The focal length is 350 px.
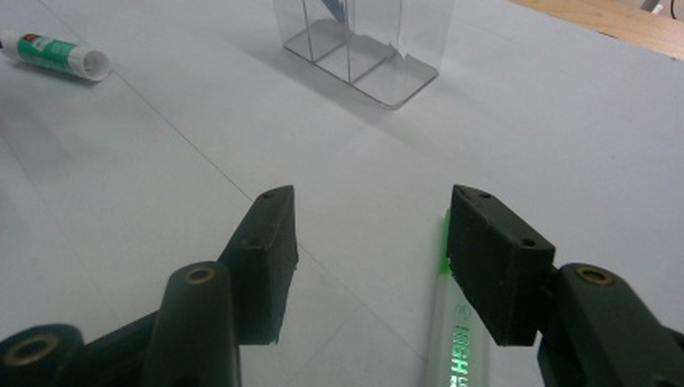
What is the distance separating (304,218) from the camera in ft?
0.67

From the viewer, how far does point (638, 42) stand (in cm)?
30.9

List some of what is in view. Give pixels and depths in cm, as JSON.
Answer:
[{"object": "glue stick", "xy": [57, 55], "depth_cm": 27.6}, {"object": "green highlighter", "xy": [452, 345], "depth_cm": 14.8}]

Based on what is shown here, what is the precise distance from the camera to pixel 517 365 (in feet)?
0.51

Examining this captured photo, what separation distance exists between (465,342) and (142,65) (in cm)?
32.0

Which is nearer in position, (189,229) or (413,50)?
(189,229)

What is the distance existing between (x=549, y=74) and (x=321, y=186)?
193 mm

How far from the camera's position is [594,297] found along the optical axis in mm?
60

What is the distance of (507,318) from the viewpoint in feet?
0.24

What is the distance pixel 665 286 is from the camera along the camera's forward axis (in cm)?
17.1

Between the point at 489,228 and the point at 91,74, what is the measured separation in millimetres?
332

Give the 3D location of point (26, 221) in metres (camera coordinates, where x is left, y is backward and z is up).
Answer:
(0.194, -0.214, -0.018)

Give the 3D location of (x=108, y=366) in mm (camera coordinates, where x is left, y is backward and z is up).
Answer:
(37, -56, -28)

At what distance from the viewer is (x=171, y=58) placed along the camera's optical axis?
0.30m

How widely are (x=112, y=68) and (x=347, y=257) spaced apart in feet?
0.88

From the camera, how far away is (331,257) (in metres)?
0.19

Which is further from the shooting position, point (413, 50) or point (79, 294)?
point (413, 50)
